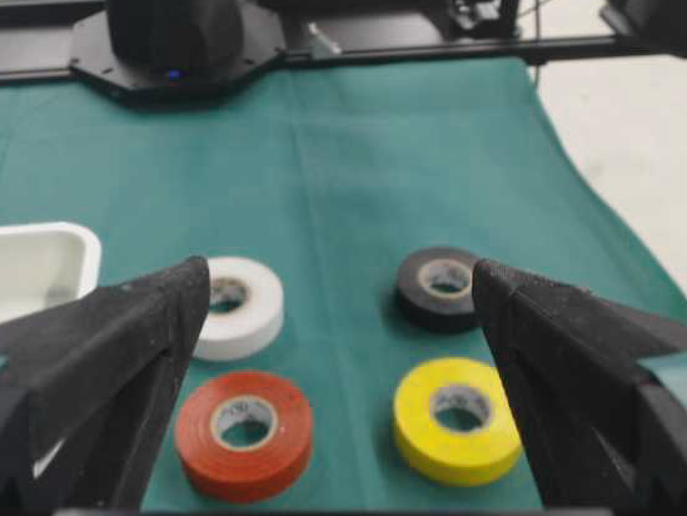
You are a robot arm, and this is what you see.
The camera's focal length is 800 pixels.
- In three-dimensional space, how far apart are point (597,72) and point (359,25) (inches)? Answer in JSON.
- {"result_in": 74.8}
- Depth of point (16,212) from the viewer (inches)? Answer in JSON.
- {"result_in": 23.3}
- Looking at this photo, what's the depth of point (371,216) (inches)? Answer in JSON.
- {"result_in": 23.6}
